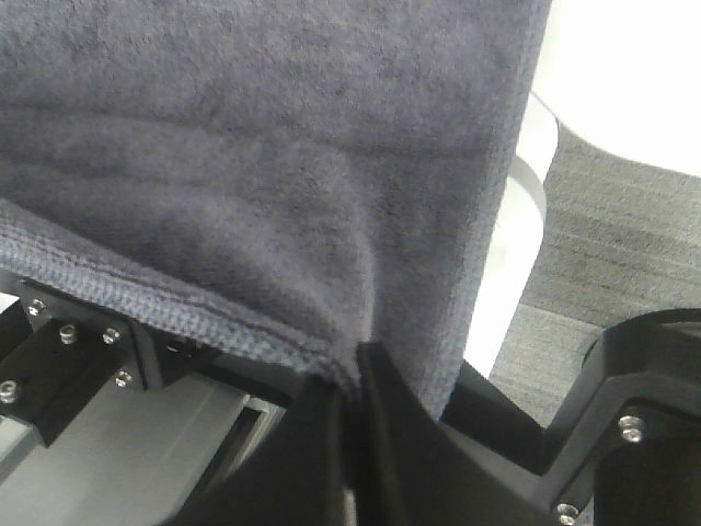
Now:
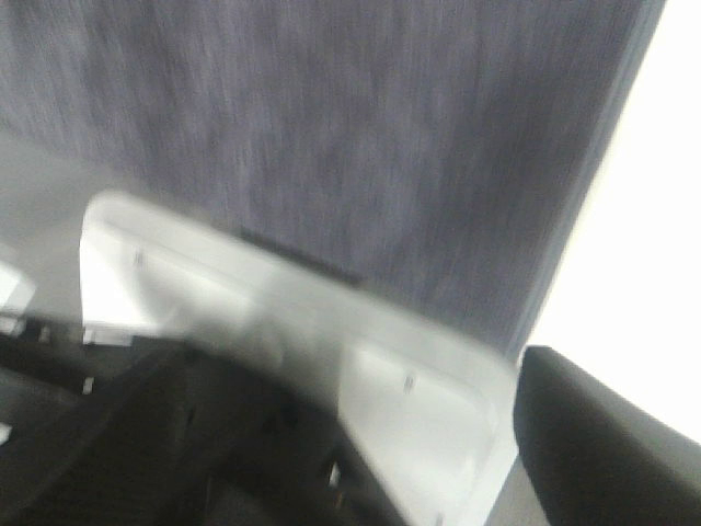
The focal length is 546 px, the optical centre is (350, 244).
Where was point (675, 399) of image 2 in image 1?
[675, 109]
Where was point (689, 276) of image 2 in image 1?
out of view
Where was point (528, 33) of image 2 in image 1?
out of view
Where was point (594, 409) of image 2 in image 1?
on the gripper
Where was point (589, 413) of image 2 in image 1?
on the gripper
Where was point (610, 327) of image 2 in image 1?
[599, 31]
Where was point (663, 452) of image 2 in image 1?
on the gripper
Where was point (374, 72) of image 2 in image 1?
out of view
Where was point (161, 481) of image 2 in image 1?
on the gripper
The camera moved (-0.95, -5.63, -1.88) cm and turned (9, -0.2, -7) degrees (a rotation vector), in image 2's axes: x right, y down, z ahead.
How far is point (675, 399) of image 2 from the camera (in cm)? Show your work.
Match in image 1: (675, 109)
Lens distortion: small
Without the rotation = (675, 109) rotated by (-9, 0.2, 7) degrees = (680, 236)
Shift in y = 236 - 399 = -163 px
Pixels from centre = 236 - 244 = -8 px
Depth = (focal length * move down - pixels from centre * move ahead) / shift = (546 * (-5.63) - (-8) * (-1.88)) / (-163) = (-3073.98 - 15.04) / (-163) = -3089.02 / (-163) = 19.0 cm
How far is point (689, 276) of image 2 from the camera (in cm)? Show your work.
Match in image 1: out of view, so can't triangulate
Depth by eye ≈ 17.4 cm
